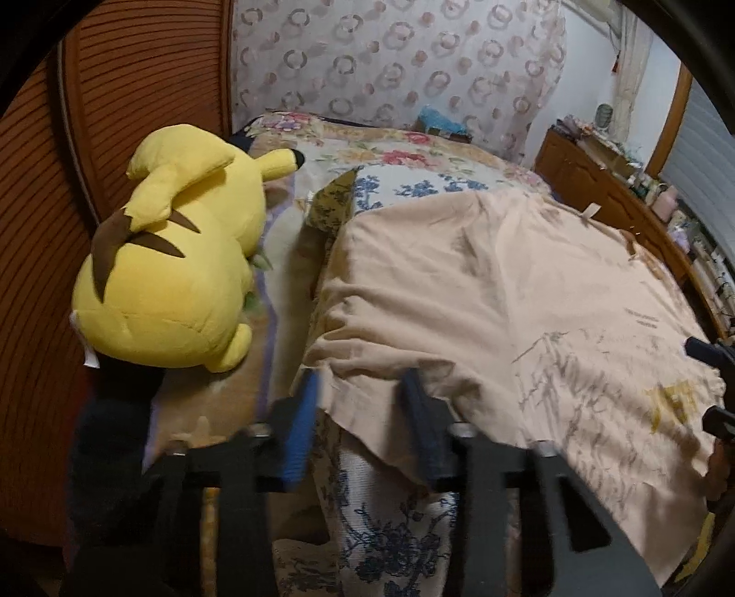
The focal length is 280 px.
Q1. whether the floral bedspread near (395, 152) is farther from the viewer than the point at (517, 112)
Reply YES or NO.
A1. NO

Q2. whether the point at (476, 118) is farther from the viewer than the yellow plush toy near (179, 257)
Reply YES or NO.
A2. YES

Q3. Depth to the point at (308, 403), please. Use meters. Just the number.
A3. 0.094

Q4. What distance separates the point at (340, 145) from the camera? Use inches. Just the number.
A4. 36.7

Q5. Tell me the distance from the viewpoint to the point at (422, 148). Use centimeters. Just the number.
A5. 103.5

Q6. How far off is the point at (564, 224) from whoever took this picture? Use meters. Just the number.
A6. 0.261

